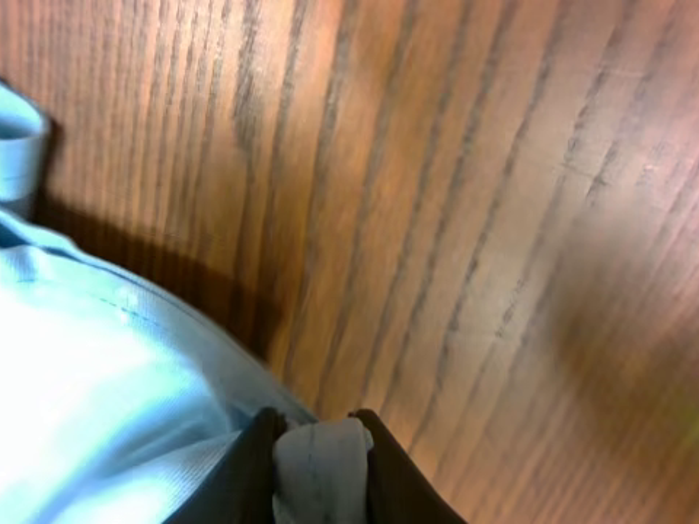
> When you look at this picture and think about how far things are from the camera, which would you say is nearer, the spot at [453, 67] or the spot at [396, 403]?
the spot at [453, 67]
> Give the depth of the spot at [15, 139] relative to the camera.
3.9 in
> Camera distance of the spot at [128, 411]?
4.5 in
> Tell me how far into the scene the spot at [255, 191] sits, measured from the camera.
4.4 in
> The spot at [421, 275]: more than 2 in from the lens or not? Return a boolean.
true
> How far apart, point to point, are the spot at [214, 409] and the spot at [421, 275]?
2.4 in
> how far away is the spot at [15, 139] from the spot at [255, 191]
2.2 in
